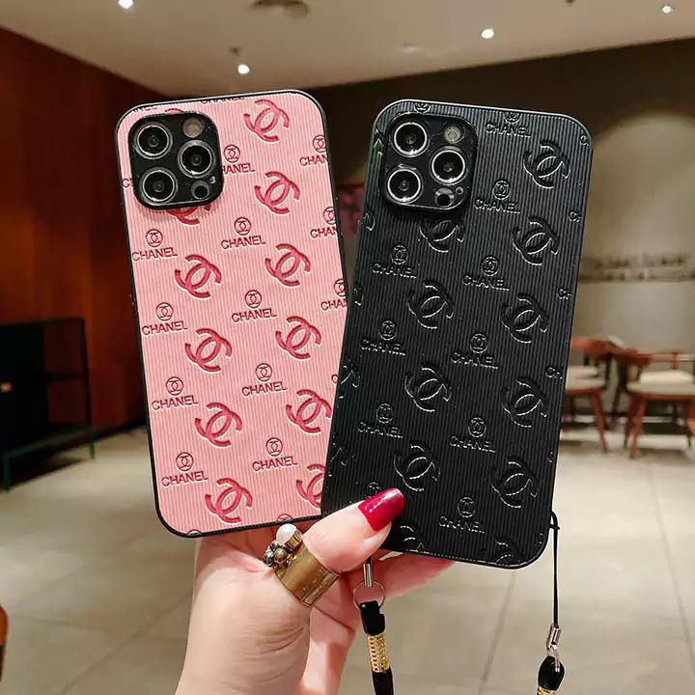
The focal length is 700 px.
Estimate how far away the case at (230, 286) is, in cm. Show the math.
Endpoints: (213, 98), (261, 526)
True size ≈ 16.4 cm
Size in the image = sqrt((261 - 213)^2 + (526 - 98)^2) = 431 px
Depth = focal length * true size / size in the image = 700 * 16.4 / 431 = 26.6 cm
